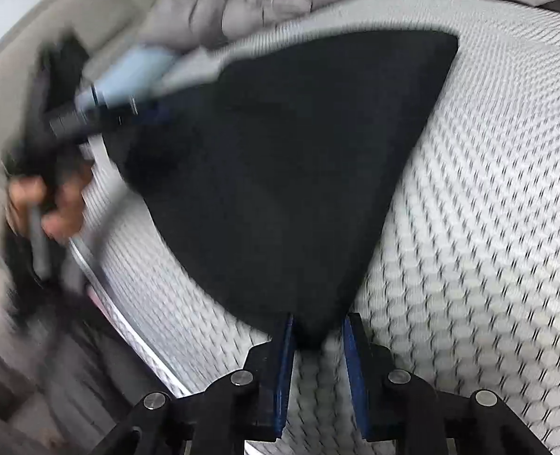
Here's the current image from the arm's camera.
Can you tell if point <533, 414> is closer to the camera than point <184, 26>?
yes

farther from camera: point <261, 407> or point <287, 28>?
point <287, 28>

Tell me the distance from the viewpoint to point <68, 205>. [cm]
20.0 cm

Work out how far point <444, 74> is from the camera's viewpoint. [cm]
19.7 cm

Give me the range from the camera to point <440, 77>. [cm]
19.5 cm

